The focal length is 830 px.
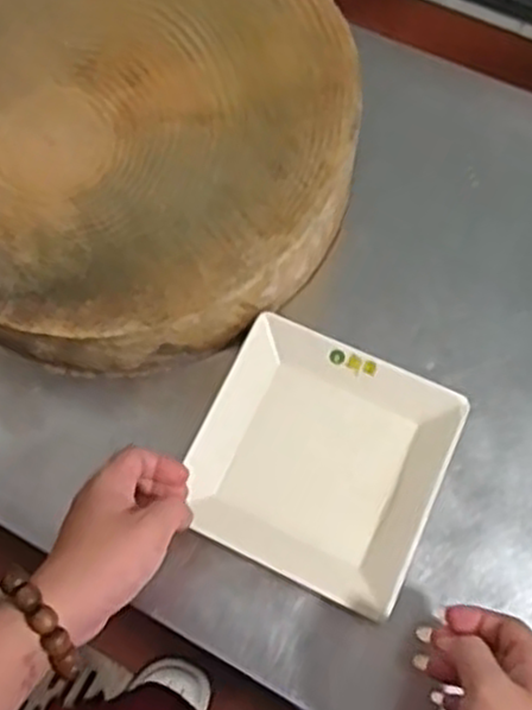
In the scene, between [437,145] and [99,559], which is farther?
[437,145]

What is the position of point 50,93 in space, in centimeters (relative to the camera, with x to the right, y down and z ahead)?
(-18.4, -22.4, 68.6)

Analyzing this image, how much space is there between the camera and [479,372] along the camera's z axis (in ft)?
2.376

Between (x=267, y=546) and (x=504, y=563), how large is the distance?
0.183m

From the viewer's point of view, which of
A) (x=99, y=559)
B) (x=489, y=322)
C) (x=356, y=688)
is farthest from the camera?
(x=489, y=322)

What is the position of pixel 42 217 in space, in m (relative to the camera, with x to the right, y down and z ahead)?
(-0.180, -0.110, 0.652)

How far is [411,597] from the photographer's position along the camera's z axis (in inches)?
25.76

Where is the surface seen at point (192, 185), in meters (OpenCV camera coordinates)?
(-0.059, -0.136, 0.656)

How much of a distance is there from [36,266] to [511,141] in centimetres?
46.2

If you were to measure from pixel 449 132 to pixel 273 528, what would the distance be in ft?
1.369

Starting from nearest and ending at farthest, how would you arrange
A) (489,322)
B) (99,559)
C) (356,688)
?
(99,559)
(356,688)
(489,322)

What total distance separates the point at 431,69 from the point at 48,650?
0.654m

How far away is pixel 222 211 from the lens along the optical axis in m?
0.646

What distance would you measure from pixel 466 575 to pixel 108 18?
54.6 cm

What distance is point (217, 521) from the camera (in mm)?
663

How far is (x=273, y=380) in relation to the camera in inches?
27.46

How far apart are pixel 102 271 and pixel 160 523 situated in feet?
0.680

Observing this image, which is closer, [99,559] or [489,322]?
[99,559]

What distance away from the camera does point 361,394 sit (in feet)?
2.270

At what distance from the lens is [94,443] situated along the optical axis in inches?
28.07

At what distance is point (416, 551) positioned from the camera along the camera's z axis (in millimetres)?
664

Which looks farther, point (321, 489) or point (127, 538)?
point (321, 489)

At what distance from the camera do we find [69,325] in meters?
0.620
